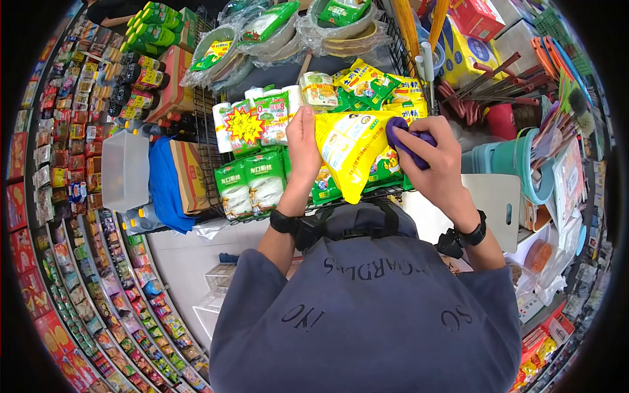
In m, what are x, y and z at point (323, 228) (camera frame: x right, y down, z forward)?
(0.023, 0.072, 0.447)

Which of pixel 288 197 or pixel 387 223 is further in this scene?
pixel 387 223

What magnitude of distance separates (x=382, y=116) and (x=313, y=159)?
0.416ft

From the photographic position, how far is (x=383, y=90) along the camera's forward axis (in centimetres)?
54.1

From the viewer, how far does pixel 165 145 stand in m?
0.597

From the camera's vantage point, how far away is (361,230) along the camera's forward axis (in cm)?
39.7

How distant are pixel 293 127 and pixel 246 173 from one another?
0.400 meters

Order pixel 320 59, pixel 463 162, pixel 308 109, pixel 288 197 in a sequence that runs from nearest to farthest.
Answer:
1. pixel 308 109
2. pixel 288 197
3. pixel 320 59
4. pixel 463 162

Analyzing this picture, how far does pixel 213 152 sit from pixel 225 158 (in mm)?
85

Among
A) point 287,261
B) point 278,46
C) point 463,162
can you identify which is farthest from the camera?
point 463,162

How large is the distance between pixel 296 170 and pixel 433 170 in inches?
8.26

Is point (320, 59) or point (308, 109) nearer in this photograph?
point (308, 109)

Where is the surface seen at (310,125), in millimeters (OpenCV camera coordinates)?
(-4, -113, 310)

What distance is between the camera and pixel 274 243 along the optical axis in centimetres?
37.3

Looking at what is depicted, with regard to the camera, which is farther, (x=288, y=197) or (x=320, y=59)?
(x=320, y=59)

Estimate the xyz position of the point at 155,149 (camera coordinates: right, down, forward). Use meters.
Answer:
(-0.644, -0.189, 0.617)

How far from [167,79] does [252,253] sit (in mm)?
711

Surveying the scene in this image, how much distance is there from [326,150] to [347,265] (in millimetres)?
186

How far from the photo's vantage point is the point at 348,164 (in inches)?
10.94

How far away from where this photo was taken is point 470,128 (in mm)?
1066

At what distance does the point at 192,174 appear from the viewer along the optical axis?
64.8 cm

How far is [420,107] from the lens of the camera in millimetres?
533

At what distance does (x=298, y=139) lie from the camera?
311 millimetres
